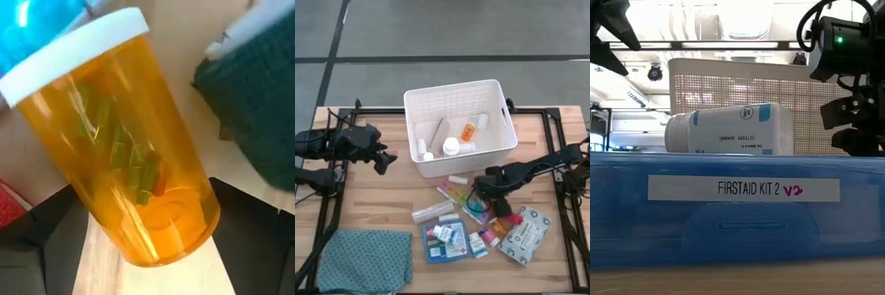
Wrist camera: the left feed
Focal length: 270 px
the translucent orange pill vial at (115, 147) measured length	7.4 cm.
the translucent orange pill vial at (115, 147) distance from lens	7.7 cm.
grip width for the translucent orange pill vial at (115, 147)	4.0 cm.
